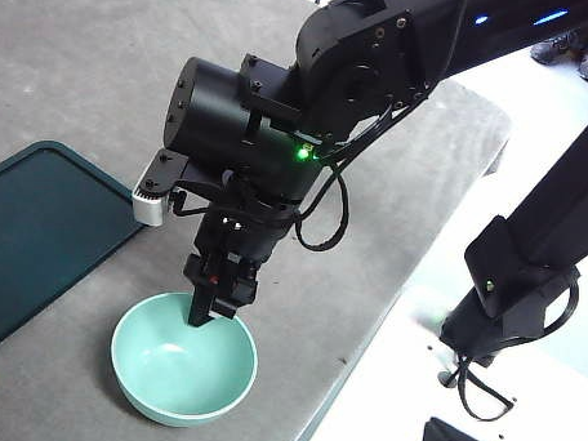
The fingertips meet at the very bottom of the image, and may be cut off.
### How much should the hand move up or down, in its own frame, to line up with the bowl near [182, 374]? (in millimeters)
177 millimeters down

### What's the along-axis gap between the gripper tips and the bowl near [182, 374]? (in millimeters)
359 millimeters

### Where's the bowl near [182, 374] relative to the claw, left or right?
Left

